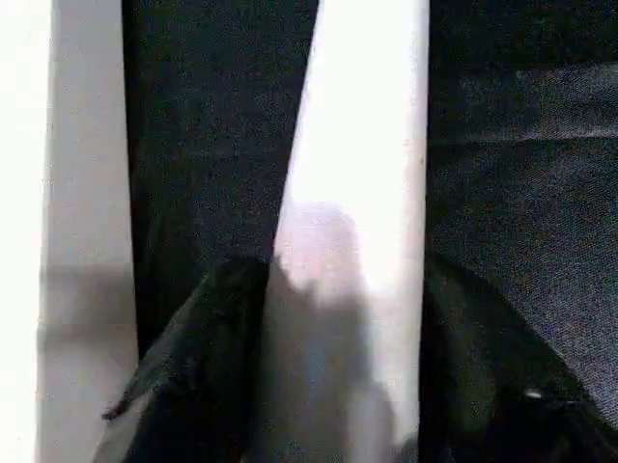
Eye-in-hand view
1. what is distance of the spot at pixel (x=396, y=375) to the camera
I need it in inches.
3.1
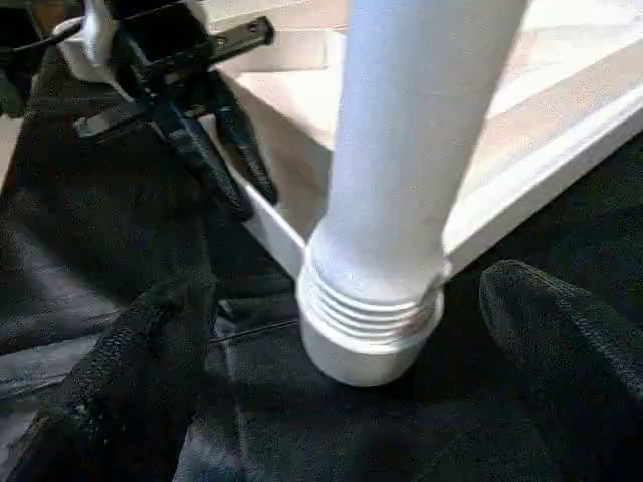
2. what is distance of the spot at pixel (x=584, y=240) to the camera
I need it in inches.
9.3
